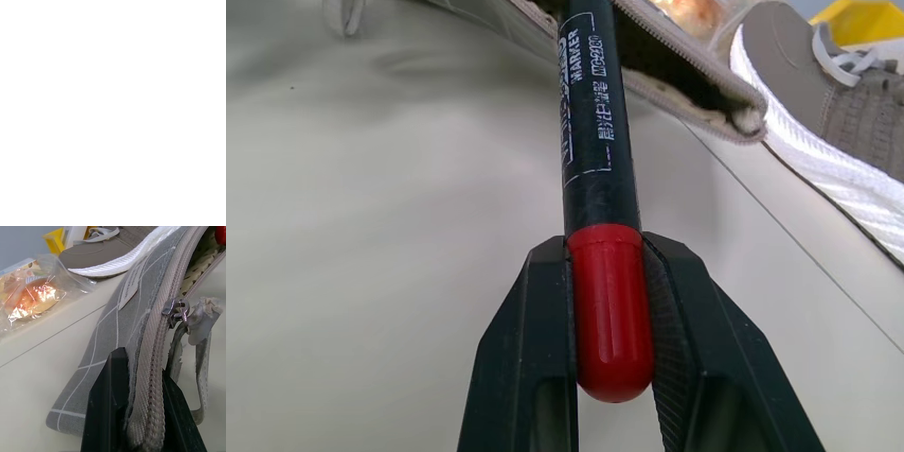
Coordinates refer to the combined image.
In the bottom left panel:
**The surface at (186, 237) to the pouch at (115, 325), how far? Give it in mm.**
68 mm

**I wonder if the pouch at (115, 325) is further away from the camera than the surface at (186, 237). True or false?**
true

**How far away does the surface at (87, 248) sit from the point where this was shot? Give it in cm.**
32.4 cm

